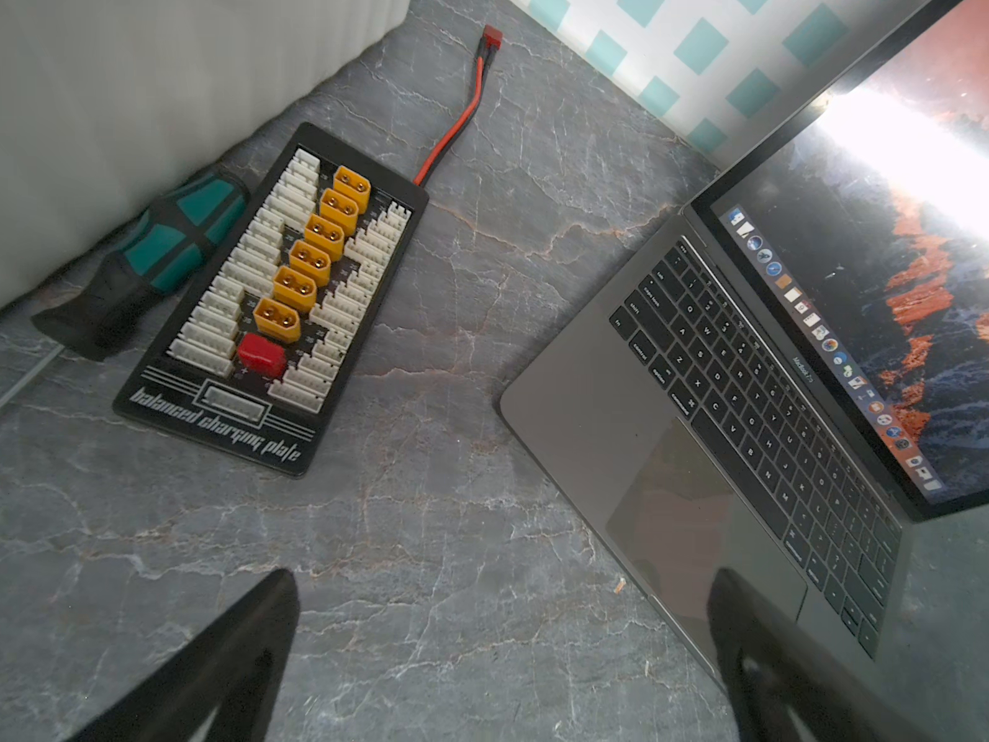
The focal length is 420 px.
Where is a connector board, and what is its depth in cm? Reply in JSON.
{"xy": [243, 371], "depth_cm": 16.1}
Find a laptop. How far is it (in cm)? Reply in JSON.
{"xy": [818, 378], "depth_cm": 31.6}
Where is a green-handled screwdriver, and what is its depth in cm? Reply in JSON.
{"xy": [180, 228], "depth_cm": 15.9}
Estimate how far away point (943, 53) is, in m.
0.229
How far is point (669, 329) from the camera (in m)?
0.276
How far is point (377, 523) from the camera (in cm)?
18.2
